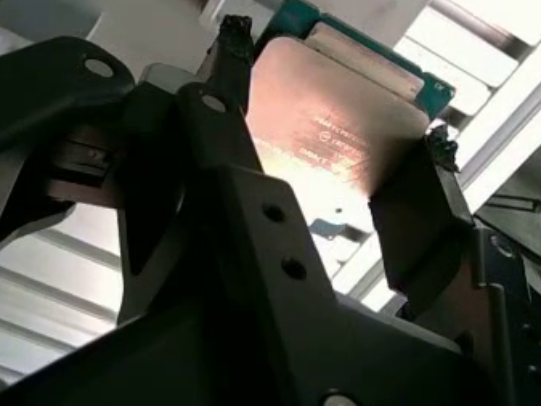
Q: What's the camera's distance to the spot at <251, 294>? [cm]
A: 7.3 centimetres.
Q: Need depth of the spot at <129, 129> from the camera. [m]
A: 0.105 metres.
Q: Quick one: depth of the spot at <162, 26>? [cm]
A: 25.1 centimetres.
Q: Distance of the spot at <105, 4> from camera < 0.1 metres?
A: Nope.
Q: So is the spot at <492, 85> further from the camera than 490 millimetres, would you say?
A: Nope.
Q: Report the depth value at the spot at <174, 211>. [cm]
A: 10.2 centimetres.
